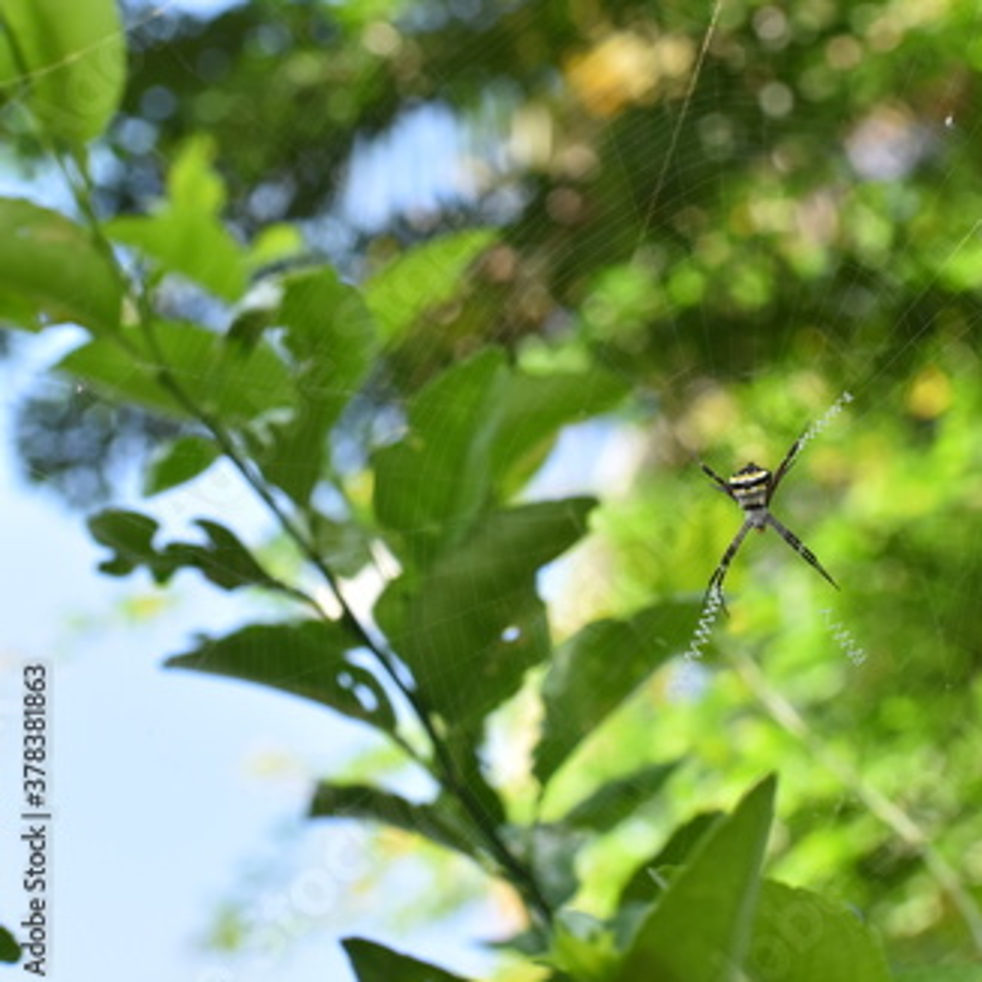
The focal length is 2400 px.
Tell me how far into the scene the green leaf at 472,445 sits, measured from the camera.
a) 22.3 centimetres
b) 35.6 centimetres
c) 57.0 centimetres

c) 57.0 centimetres

